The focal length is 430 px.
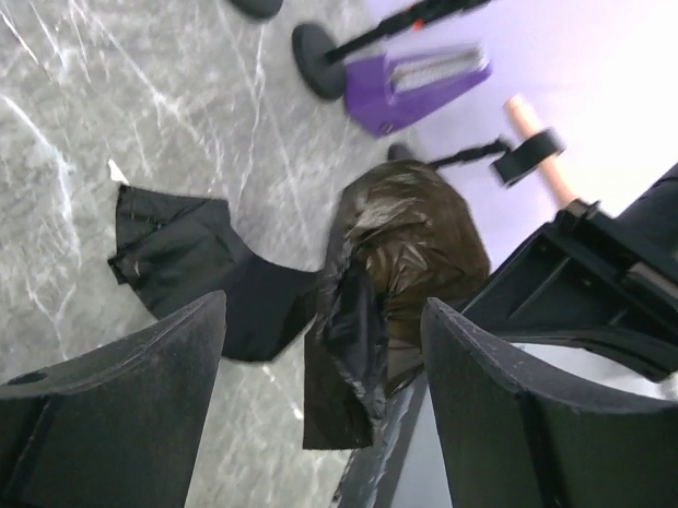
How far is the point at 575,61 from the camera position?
0.72 meters

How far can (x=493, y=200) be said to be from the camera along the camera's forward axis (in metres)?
0.94

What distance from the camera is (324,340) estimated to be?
21.4 centimetres

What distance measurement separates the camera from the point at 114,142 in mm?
342

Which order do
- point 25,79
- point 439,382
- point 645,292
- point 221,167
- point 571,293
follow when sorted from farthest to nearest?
point 221,167
point 25,79
point 571,293
point 645,292
point 439,382

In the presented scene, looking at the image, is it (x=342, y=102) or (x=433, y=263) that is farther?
(x=342, y=102)

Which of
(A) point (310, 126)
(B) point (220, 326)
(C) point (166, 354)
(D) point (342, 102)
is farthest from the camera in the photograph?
(D) point (342, 102)

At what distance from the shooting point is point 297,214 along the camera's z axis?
20.41 inches

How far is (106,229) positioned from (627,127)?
83.4cm

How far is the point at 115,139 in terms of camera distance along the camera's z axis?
1.125ft

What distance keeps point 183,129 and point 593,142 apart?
0.73 meters

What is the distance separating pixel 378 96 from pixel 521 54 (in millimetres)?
314

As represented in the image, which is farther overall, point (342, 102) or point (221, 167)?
point (342, 102)

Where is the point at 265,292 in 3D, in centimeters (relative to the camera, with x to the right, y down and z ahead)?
(-7.2, 3.8, 42.1)

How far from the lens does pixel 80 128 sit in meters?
0.32

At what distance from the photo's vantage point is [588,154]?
800 mm

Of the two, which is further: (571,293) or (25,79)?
(25,79)

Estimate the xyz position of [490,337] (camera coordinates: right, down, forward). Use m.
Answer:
(0.037, 0.020, 0.104)

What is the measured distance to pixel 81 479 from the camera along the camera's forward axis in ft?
0.23

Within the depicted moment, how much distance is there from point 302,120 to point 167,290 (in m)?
0.29

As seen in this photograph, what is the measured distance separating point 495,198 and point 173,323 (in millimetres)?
914

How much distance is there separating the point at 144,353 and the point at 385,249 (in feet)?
0.57

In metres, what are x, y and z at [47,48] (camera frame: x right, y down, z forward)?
(-0.214, -0.151, 0.311)
